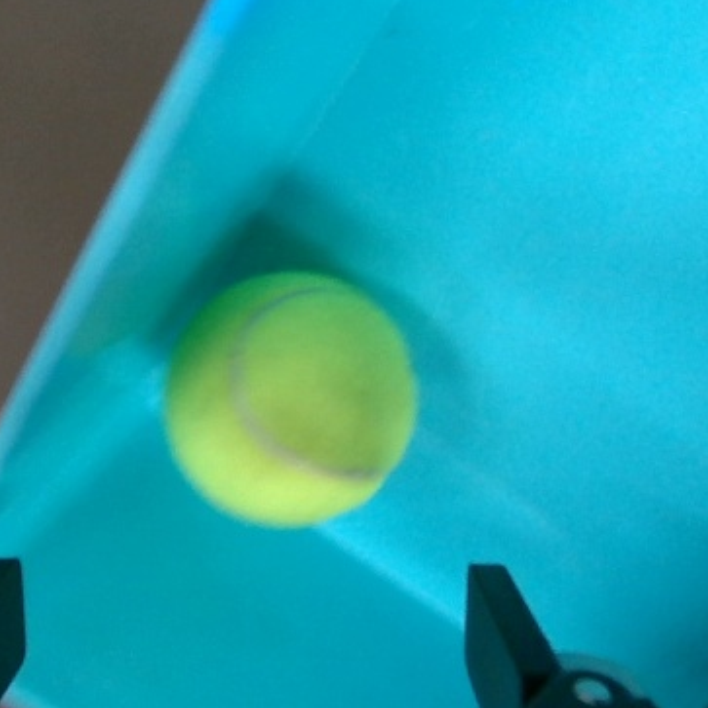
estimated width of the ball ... 6.7 cm
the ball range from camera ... 18.3 cm
